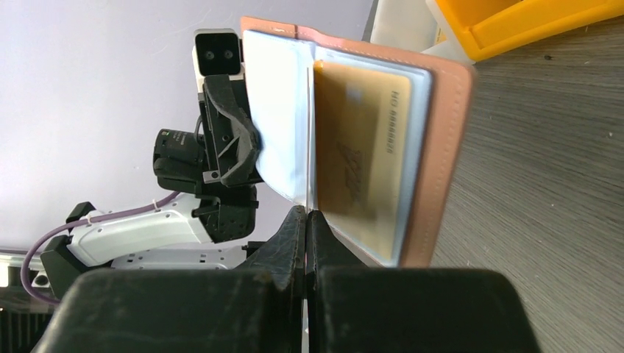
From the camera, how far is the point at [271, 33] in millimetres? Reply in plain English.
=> The point at [271, 33] appears at a camera distance of 173 mm.
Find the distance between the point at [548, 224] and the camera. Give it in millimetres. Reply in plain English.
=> Seen from the camera, the point at [548, 224] lies at a depth of 212 mm.
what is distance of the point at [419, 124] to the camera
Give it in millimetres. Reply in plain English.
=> Looking through the camera, the point at [419, 124] is about 114 mm away.
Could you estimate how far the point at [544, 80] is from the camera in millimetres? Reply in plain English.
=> The range from the camera to the point at [544, 80] is 234 mm.
